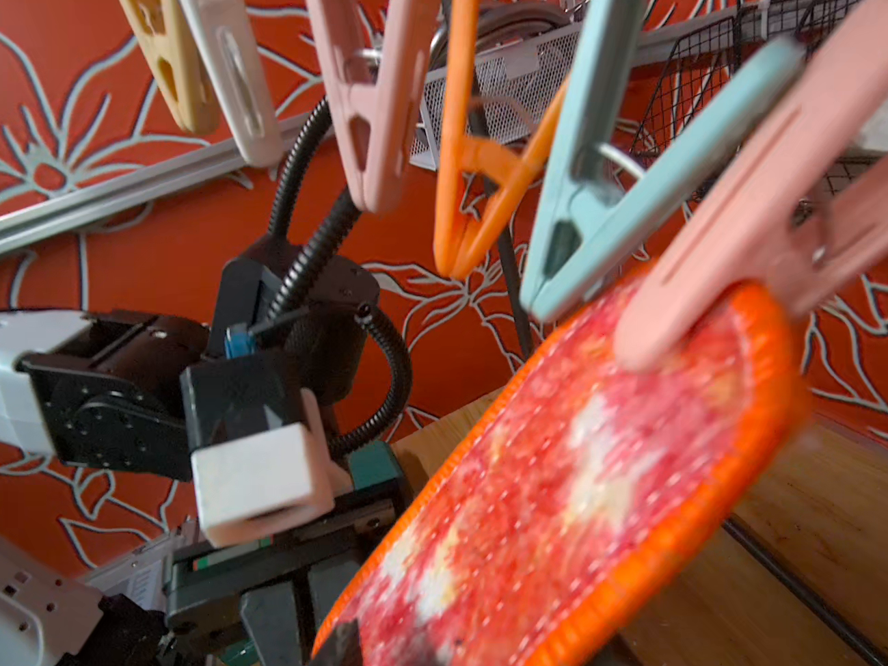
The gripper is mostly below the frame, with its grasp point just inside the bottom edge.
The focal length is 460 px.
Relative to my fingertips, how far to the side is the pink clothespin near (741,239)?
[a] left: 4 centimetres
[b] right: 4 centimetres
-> [b] right: 4 centimetres
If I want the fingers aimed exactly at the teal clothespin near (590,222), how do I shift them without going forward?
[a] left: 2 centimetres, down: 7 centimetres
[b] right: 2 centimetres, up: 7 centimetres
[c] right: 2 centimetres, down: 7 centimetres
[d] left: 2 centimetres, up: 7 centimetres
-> [b] right: 2 centimetres, up: 7 centimetres
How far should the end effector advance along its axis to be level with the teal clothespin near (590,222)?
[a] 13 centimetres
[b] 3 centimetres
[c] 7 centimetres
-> [b] 3 centimetres
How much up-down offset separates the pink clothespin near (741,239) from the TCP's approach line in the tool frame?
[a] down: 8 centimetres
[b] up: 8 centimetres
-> [b] up: 8 centimetres
